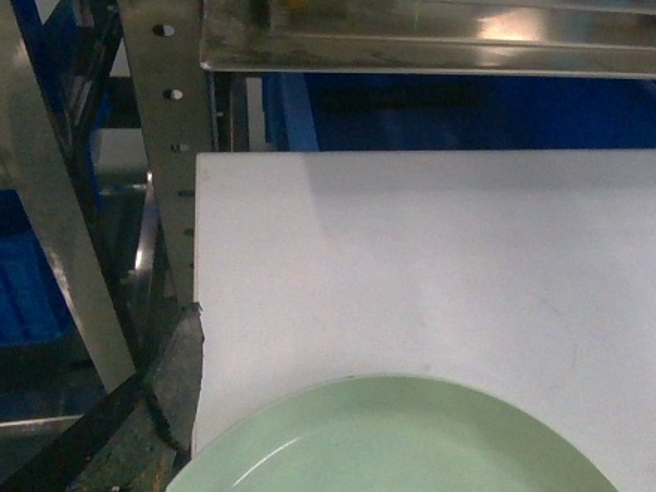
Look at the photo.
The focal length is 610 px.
[INFO] lens-to-point at (315,61) distance: 30.1 cm
[INFO] estimated depth of the point at (635,67): 31.4 cm
[INFO] camera-to-steel rack post at (11,146) distance: 40.1 cm
[INFO] the point at (94,474) depth estimate: 7.5 cm
[INFO] the point at (361,298) camera distance: 28.7 cm
